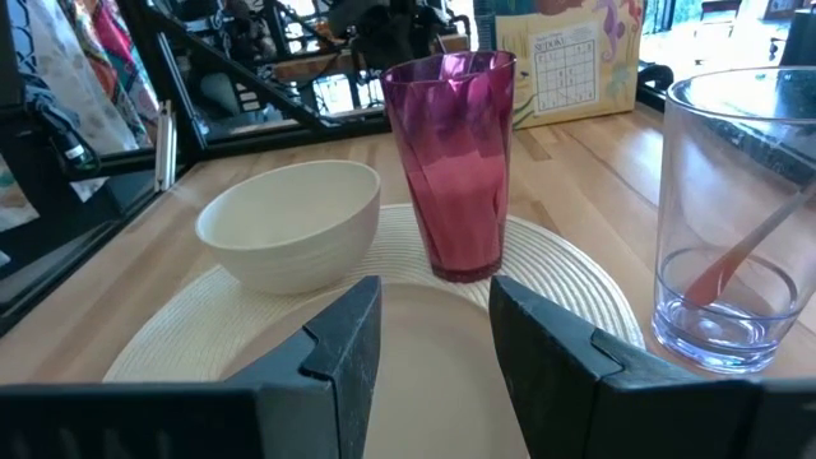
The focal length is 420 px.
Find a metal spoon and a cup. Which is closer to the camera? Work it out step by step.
Metal spoon: pixel (752, 242), depth ≈ 18.0 cm
Cup: pixel (455, 166), depth ≈ 27.0 cm
Compare the depths: 18.0 < 27.0
Answer: metal spoon
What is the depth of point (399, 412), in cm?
23.4
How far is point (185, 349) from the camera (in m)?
0.307
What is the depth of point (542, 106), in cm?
59.6
